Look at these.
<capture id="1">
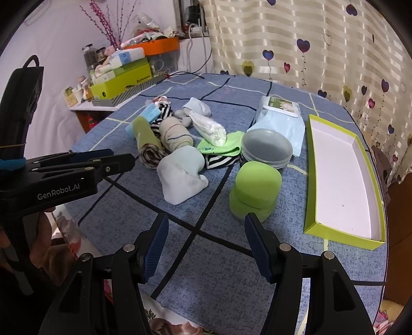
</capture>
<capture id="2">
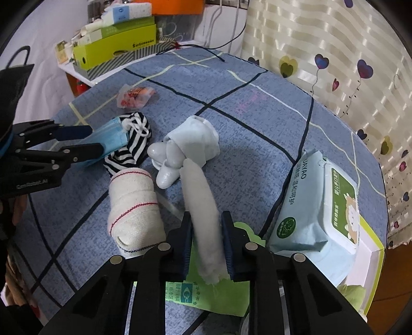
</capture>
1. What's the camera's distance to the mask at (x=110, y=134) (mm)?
Approximately 150 mm
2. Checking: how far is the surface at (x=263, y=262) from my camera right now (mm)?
Approximately 63 mm
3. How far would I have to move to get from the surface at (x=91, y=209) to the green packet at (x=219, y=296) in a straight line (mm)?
Approximately 159 mm
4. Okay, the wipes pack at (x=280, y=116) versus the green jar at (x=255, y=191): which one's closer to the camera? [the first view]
The green jar
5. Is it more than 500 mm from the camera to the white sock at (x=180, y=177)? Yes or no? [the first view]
No
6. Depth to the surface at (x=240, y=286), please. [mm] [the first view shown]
Approximately 136 mm
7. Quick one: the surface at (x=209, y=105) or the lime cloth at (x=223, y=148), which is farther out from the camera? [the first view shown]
The surface at (x=209, y=105)
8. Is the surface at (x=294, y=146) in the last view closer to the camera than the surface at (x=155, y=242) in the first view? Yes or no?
No
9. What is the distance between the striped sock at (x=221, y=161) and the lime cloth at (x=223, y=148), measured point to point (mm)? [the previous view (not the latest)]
Approximately 20 mm
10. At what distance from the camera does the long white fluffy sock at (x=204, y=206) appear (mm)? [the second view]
Approximately 117 mm
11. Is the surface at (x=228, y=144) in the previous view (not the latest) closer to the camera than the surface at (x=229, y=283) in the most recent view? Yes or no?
No
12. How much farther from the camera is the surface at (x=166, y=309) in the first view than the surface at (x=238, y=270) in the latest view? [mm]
55 mm
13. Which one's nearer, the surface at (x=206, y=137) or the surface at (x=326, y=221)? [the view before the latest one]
The surface at (x=326, y=221)
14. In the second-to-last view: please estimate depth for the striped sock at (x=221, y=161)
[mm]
Approximately 235 mm
